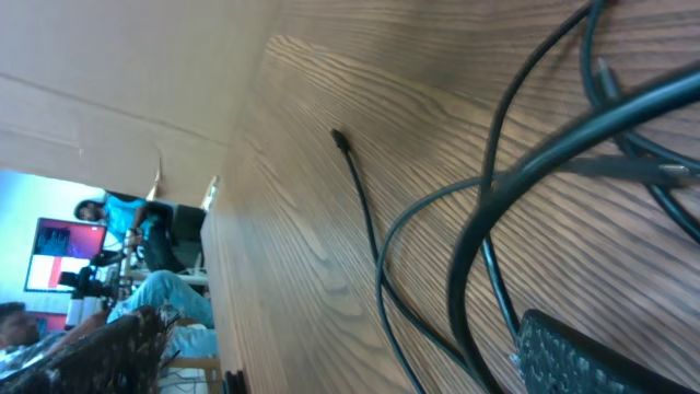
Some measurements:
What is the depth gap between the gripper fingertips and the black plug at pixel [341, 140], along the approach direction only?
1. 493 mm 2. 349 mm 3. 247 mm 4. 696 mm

3

